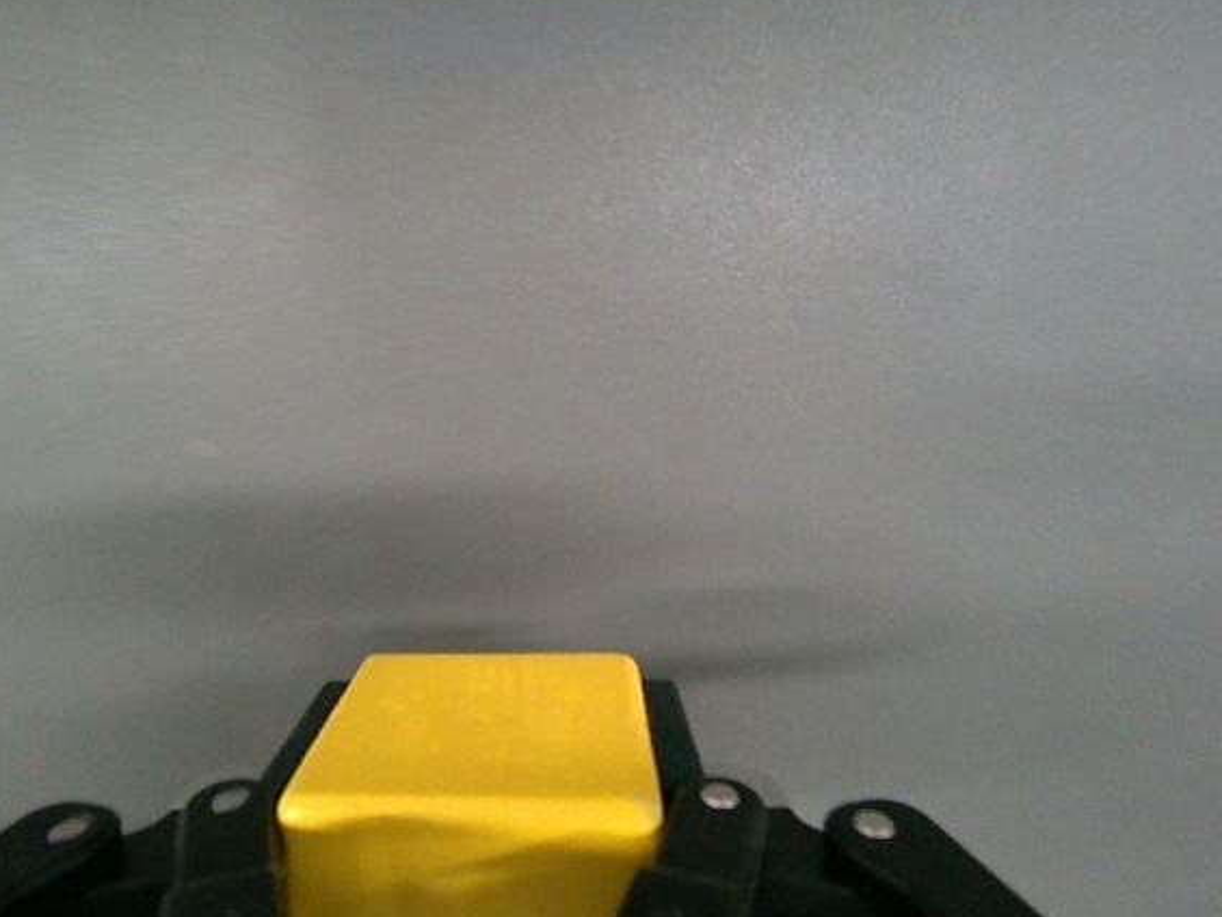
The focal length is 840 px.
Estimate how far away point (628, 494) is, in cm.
21.9
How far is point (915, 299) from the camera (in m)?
0.212
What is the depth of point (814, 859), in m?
0.108
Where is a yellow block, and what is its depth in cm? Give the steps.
Location: (470, 809)
Opposite edges: (280, 804), (660, 804)
Size in pixels = 660 - 280 = 380 px
Physical size ≈ 4.8 cm
Depth = focal length * physical size / size in pixels = 840 * 4.8 / 380 = 10.6 cm
